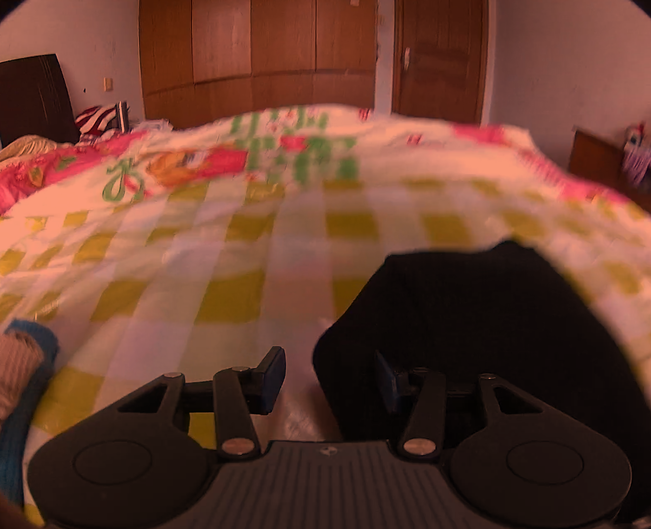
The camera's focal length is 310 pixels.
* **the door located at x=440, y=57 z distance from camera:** 2.10 metres
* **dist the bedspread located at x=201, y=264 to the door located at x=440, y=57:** 2.79 metres
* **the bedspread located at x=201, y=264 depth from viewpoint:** 0.27 metres
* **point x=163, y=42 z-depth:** 1.47 metres
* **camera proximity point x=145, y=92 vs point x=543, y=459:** Point x=543, y=459
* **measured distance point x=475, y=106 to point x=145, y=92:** 2.73 metres
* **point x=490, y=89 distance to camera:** 2.24 metres
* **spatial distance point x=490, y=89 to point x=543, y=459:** 3.14 metres
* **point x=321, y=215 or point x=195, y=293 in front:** Point x=195, y=293
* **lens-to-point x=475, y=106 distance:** 2.36 metres
